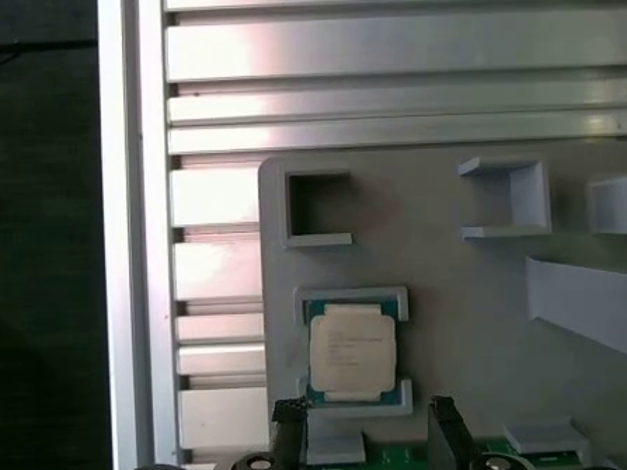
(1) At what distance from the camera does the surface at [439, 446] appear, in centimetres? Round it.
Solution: Somewhere near 14 centimetres.
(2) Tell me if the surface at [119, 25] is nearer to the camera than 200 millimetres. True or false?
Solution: False
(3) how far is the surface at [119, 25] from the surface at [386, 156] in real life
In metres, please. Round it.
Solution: Best guess: 0.16 metres.
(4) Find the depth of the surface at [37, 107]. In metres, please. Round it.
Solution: The camera is 1.18 metres from the surface at [37, 107].
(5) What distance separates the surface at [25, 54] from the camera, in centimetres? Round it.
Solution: Around 118 centimetres.
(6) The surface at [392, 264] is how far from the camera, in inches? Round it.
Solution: 12 inches or so.
